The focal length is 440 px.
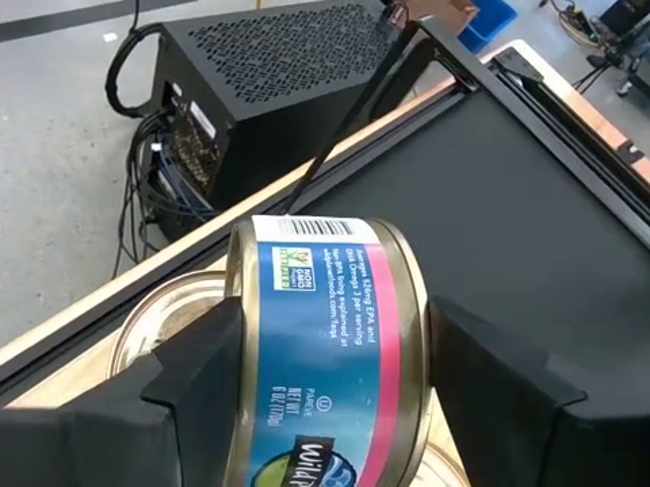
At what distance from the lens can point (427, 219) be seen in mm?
384

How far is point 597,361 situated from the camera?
0.395 m

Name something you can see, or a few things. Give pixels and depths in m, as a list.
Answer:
- tin [328, 344]: 0.094 m

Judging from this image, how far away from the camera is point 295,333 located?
0.306ft

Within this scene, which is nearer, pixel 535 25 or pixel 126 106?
pixel 126 106

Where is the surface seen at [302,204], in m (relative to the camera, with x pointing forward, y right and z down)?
(0.311, -0.016, -0.027)

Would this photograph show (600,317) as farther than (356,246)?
Yes

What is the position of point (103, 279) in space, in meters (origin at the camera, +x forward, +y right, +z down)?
(1.048, -0.550, 0.089)

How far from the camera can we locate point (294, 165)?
3.275 feet

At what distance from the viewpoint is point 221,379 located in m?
0.079

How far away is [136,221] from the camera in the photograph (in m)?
1.073

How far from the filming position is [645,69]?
318.4cm

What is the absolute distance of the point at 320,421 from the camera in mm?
93

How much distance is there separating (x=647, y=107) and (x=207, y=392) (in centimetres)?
403.2

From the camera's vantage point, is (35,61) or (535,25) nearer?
(35,61)

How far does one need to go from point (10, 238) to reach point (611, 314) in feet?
3.880

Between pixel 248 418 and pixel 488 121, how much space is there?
493 mm

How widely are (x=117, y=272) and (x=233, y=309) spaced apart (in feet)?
3.557
